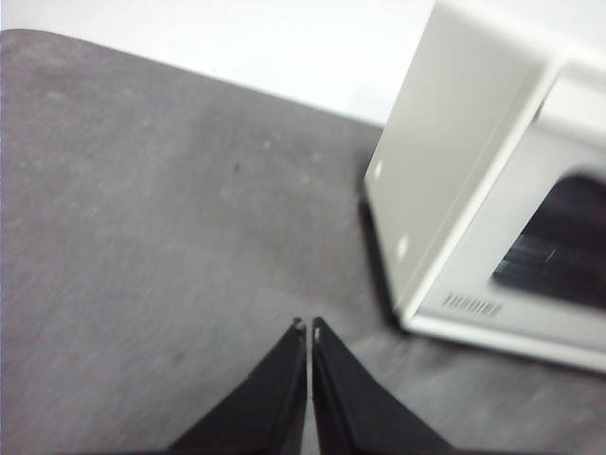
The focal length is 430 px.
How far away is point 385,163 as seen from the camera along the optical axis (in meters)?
0.398

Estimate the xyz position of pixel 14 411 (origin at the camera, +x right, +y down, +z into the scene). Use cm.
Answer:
(-13.9, 8.7, 20.2)

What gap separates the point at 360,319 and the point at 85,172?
265 mm

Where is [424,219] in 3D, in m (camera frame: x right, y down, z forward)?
(0.078, -0.006, 0.292)

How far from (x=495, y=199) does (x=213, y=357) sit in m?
0.188

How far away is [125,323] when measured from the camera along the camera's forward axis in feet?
0.853

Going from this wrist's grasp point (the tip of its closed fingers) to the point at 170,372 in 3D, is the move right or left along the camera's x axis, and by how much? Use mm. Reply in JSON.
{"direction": "left", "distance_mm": 79}

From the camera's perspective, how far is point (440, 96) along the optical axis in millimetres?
307

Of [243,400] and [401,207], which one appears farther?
[401,207]

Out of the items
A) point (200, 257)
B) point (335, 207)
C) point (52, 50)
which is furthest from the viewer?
point (52, 50)

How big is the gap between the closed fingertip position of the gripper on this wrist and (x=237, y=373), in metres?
0.149

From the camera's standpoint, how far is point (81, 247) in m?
0.301

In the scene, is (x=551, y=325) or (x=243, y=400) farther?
(x=551, y=325)

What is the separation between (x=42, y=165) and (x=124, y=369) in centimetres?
22.3

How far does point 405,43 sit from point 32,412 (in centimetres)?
64.9

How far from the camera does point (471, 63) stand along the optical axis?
273 mm

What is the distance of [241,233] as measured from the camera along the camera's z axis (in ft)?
1.212

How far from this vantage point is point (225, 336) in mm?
274

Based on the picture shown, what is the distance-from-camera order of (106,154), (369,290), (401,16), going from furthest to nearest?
1. (401,16)
2. (106,154)
3. (369,290)

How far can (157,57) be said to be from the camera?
661 mm

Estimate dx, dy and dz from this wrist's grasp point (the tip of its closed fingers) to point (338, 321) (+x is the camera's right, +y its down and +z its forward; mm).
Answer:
(20, 39, 193)

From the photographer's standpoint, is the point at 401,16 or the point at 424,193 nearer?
the point at 424,193

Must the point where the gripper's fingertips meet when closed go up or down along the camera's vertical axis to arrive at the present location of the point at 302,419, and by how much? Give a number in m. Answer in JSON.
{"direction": "down", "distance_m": 0.017}

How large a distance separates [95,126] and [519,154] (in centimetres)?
40.5

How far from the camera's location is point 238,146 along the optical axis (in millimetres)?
510

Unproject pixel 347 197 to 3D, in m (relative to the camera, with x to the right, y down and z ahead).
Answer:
(0.043, -0.034, 0.484)

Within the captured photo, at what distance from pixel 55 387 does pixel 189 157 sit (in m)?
0.281
